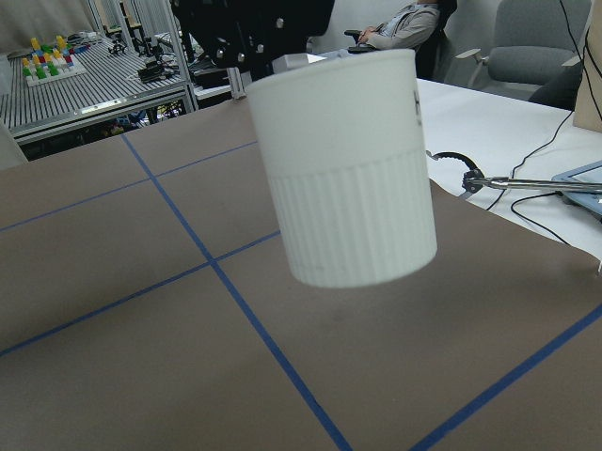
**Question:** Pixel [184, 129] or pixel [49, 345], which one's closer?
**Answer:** Pixel [49, 345].

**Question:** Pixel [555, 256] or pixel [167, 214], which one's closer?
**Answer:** Pixel [555, 256].

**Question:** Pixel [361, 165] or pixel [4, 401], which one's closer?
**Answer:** Pixel [361, 165].

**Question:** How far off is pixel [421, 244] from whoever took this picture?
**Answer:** 20.4 cm.

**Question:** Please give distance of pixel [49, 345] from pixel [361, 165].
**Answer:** 55.9 cm.

